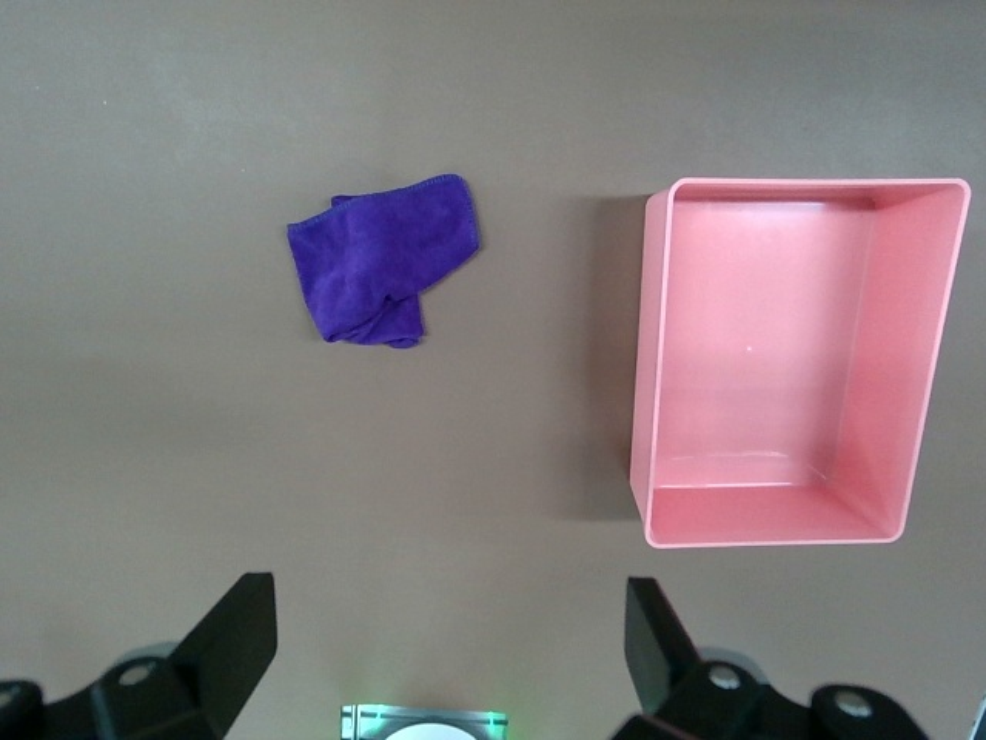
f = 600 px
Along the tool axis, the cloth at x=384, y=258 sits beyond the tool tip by 40.0 cm.
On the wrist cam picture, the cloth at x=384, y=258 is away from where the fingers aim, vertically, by 11.9 cm up.
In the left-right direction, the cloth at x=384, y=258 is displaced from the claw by 8.9 cm to the left.
